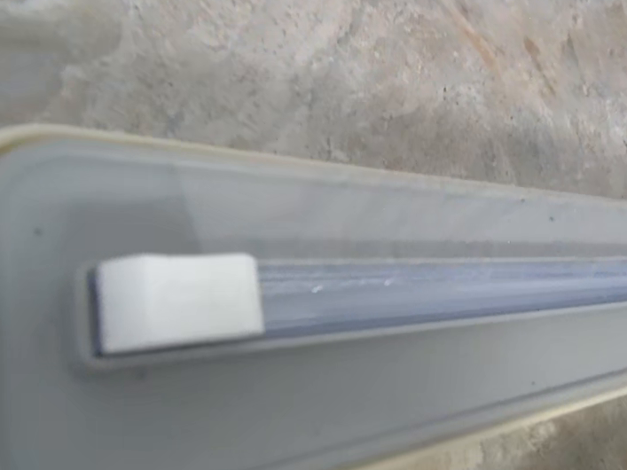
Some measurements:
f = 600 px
### Compute the depth of the spot at pixel (318, 98) in camera coordinates.
Somewhere near 19.4cm.

### Let me check the distance from the spot at pixel (472, 45) to the spot at pixel (176, 85).
Somewhere around 13.9cm.

### Which is nearer to us in this shot, the spot at pixel (472, 45) or the spot at pixel (176, 85)?
the spot at pixel (176, 85)

### Let me know the depth of the spot at pixel (523, 147).
I'd say 25.0cm.

### Looking at this photo, what's the depth of the spot at pixel (161, 67)?
The camera is 16.8cm from the spot at pixel (161, 67).

### What distance is the spot at pixel (246, 54) from the camera at?
I'd estimate 18.5cm.

